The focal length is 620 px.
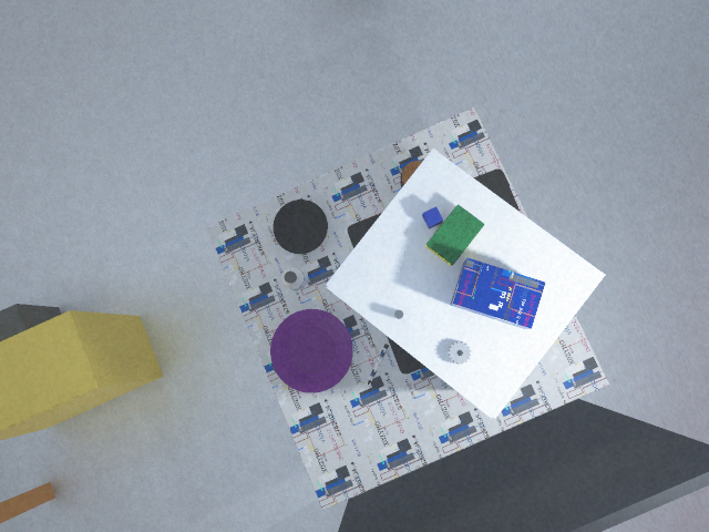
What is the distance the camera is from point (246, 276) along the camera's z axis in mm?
1684

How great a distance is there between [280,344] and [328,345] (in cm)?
12.6

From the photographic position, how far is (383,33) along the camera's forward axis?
8.348 ft

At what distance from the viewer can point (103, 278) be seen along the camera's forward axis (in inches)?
99.07

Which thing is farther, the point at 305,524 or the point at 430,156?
the point at 305,524

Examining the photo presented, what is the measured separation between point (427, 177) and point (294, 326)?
2.280 ft

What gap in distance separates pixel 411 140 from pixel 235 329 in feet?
3.770

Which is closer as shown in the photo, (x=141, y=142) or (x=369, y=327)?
(x=369, y=327)

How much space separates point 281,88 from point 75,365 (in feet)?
4.375

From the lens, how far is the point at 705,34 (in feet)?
8.024

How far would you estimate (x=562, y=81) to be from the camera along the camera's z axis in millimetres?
2467

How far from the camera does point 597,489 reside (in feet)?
3.911

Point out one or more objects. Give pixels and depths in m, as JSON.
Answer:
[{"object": "cube", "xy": [432, 217], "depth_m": 1.066}, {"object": "box", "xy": [497, 294], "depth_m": 1.007}, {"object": "gear", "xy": [463, 349], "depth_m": 1.048}, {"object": "bottle", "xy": [295, 279], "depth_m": 1.558}]

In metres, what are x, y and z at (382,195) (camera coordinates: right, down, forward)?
(0.076, -0.190, 1.681)

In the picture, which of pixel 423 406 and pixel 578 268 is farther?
pixel 423 406

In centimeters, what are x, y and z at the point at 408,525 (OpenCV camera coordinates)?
(12.8, 62.0, 148.5)

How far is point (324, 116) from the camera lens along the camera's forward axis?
8.280ft

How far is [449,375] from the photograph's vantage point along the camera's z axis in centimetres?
106.0
